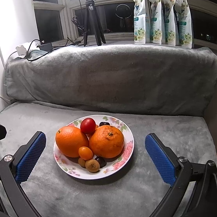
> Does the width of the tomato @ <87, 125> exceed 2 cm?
Yes
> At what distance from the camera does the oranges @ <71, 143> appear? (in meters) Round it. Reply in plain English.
From the lens, the oranges @ <71, 143> is about 0.22 m away.
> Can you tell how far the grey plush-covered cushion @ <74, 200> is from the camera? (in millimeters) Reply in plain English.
From the viewpoint of this photo, the grey plush-covered cushion @ <74, 200> is 160 mm away.
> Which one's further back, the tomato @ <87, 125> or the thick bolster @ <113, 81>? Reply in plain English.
Of the tomato @ <87, 125> and the thick bolster @ <113, 81>, the one with the larger depth is the thick bolster.
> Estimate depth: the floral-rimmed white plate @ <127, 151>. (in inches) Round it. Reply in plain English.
The z-distance from the camera to the floral-rimmed white plate @ <127, 151> is 9 in.
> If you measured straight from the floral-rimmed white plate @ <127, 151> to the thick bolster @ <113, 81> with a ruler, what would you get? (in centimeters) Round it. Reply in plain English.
The floral-rimmed white plate @ <127, 151> and the thick bolster @ <113, 81> sit about 19 cm from each other.
